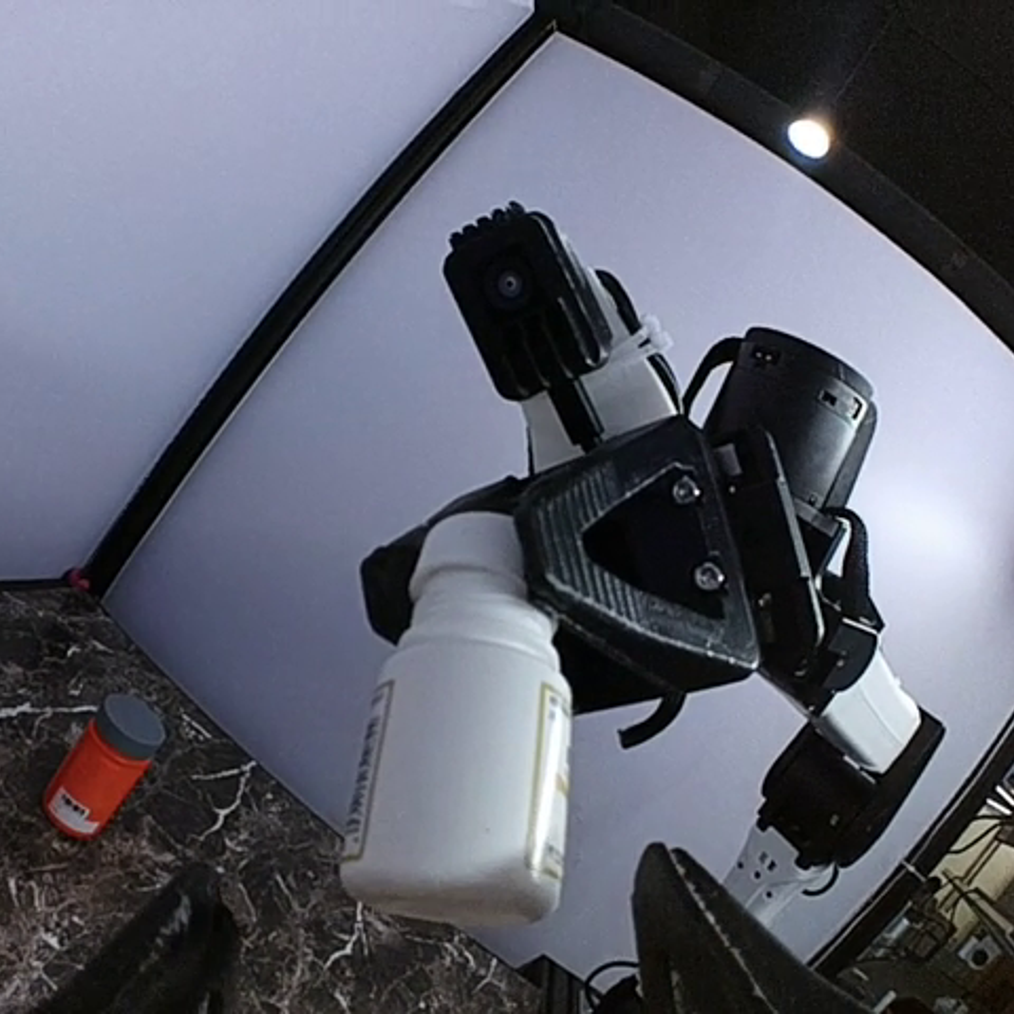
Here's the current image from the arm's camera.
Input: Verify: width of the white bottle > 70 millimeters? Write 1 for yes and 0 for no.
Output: 0
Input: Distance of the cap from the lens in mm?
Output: ~457 millimeters
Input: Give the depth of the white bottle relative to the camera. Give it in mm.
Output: ~94 millimeters
